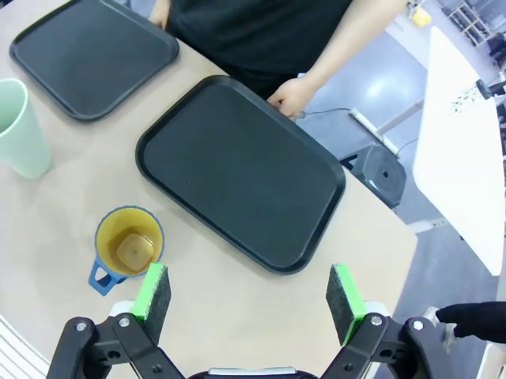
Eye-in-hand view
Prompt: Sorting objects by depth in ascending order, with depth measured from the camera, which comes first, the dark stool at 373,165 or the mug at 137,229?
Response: The mug

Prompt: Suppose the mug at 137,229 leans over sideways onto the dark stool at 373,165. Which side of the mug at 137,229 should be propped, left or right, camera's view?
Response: Right

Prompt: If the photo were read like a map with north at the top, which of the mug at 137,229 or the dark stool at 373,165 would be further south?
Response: The mug

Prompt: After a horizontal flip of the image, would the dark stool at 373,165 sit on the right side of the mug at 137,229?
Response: No

